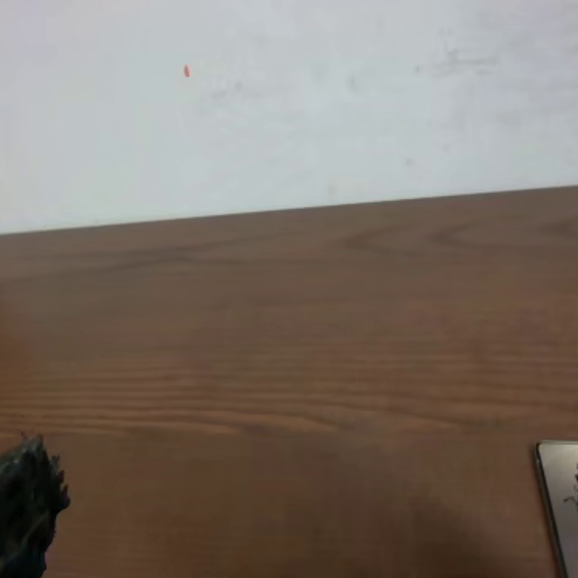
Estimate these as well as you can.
If the gripper moves 0.2 metres in the direction it points, is it still short of the phone, or not?
Answer: no
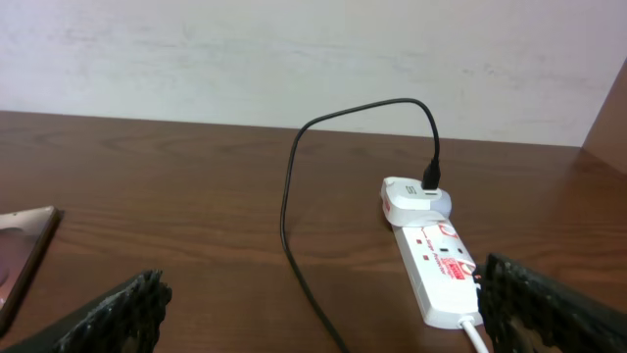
If the gripper moves 0.4 metres in the direction it points, is it still short of the phone, or not?
Answer: no
